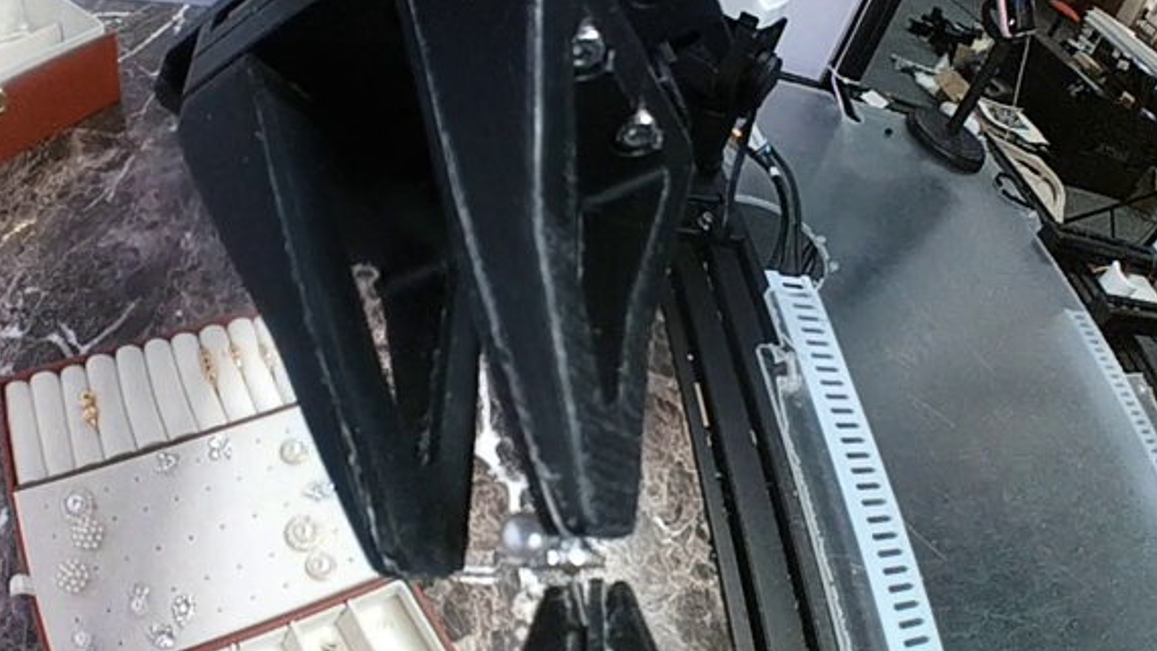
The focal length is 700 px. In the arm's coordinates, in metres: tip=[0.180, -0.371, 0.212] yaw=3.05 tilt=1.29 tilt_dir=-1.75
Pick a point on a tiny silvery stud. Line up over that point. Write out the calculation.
Tiny silvery stud: pixel (521, 536)
Where the gripper would land: below the image
Error right in the image ≈ -0.013 m
Error up in the image ≈ 0.002 m
Image right, in the arm's axes = (cos(yaw), sin(yaw)) = (cos(3.05), sin(3.05)) = (-0.996, 0.091)
Image up, in the arm's axes = (-sin(yaw), cos(yaw)) = (-0.091, -0.996)
Move = error right × image right + error up × image up = -0.013 × (-0.996, 0.091) + 0.002 × (-0.091, -0.996) = (0.013, -0.003) m
Goal = tip + move = (0.180, -0.371) + (0.013, -0.003) = (0.193, -0.374) m
Distance to move = √(0.013² + (-0.003)²) = 0.013 m
Lined up before the move (within 0.02 m)? 0.013 < 0.02, so yes
